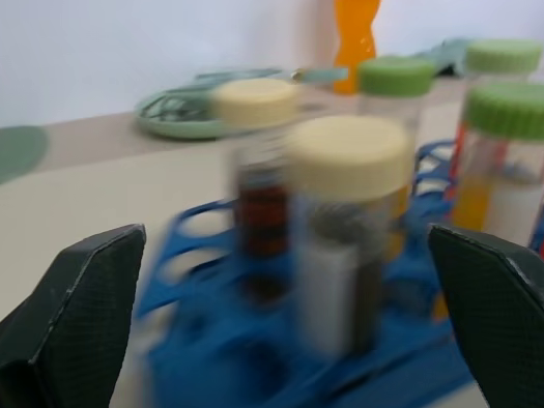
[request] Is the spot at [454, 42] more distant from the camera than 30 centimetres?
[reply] yes
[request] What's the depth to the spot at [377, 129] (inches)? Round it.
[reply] 5 inches
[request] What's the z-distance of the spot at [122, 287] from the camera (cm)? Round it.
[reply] 8 centimetres
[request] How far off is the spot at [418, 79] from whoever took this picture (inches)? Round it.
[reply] 7 inches
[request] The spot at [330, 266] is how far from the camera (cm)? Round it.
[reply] 12 centimetres
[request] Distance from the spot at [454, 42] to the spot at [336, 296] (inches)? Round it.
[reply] 27 inches
